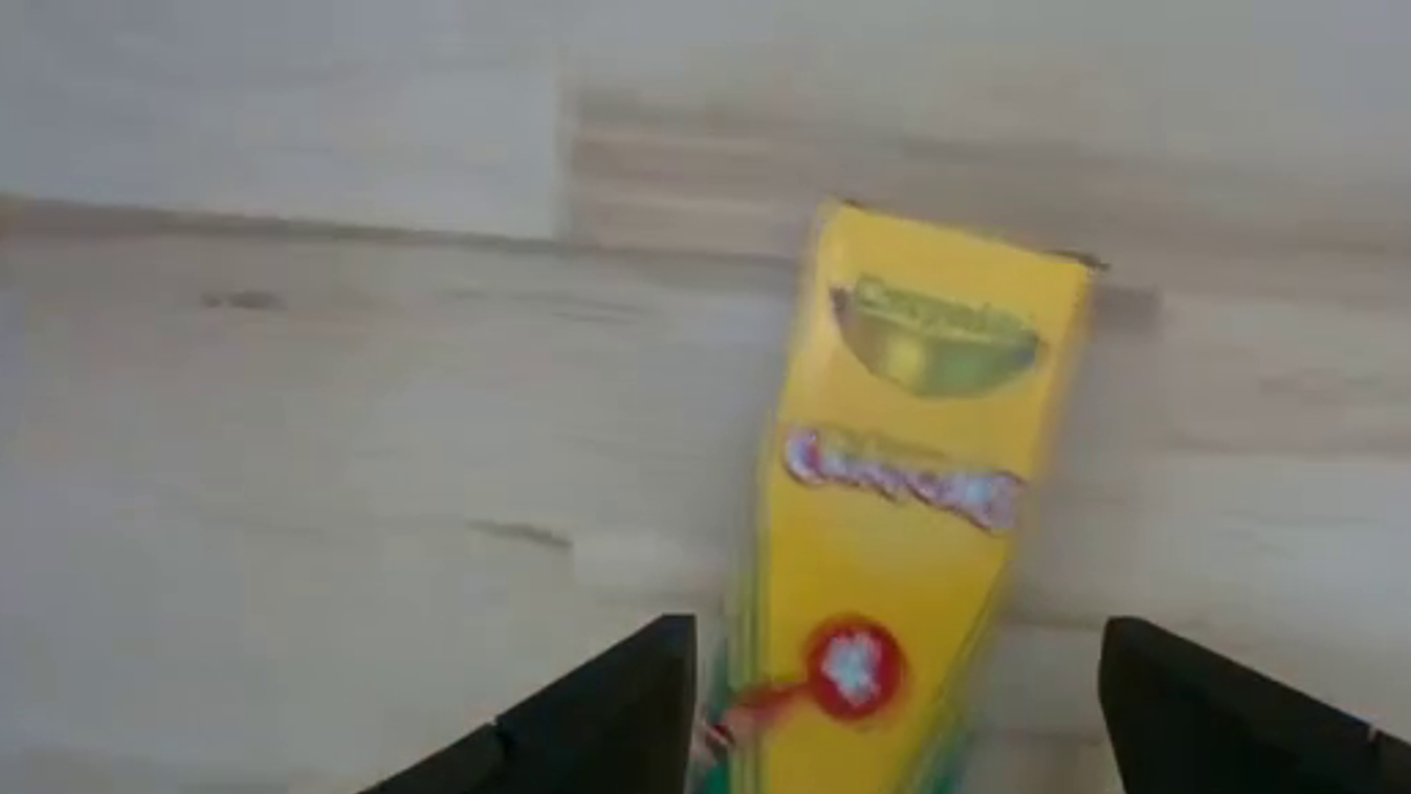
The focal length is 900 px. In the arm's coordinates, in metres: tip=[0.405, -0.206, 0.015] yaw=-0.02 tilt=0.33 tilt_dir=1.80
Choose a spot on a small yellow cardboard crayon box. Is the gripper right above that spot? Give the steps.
Small yellow cardboard crayon box: pixel (885, 550)
Going straight down, the gripper lands at: (903, 633)
Gap right in the picture ≈ -0.003 m
Gap up in the picture ≈ 0.011 m
Picture right, in the arm's axes = (cos(yaw), sin(yaw)) = (cos(-0.02), sin(-0.02)) = (1.000, -0.020)
Picture up, in the arm's axes = (-sin(yaw), cos(yaw)) = (0.020, 1.000)
Move = gap right × picture right + gap up × picture up = -0.003 × (1.000, -0.020) + 0.011 × (0.020, 1.000) = (-0.003, 0.011) m
New position = tip + move = (0.405, -0.206) + (-0.003, 0.011) = (0.402, -0.195) m
Length of the move = √((-0.003)² + 0.011²) = 0.011 m
Lined up (within 0.02 m)? 0.011 < 0.02, so yes
